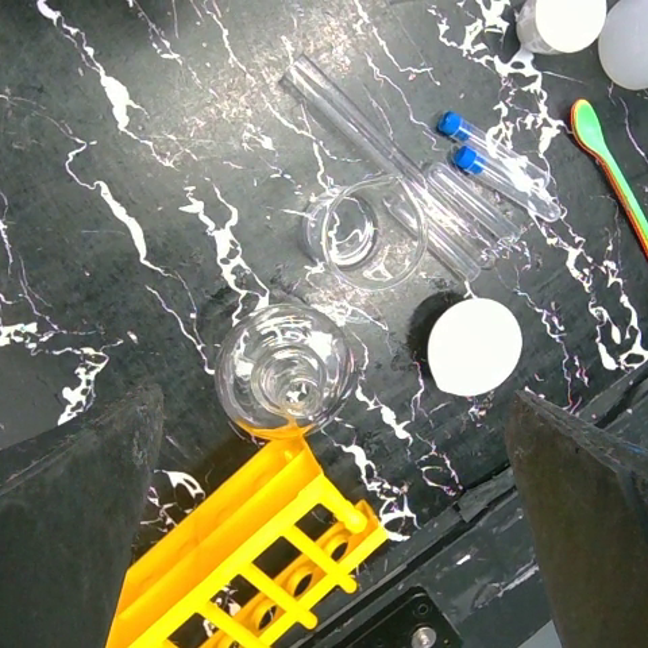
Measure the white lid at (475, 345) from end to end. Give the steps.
Physical span ≈ 6.4 cm
Edges: (475, 299), (475, 394)
Span in pixels = 394 - 299 = 95 px
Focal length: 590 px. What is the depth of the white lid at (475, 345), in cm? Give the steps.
Distance = focal length × physical span / span in pixels = 590 × 6.4 / 95 = 39.7 cm
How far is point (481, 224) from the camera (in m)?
0.386
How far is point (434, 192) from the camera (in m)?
0.372
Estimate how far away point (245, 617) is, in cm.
40.2
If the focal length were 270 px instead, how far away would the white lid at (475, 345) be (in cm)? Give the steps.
Distance = focal length × physical span / span in pixels = 270 × 6.4 / 95 = 18.2 cm
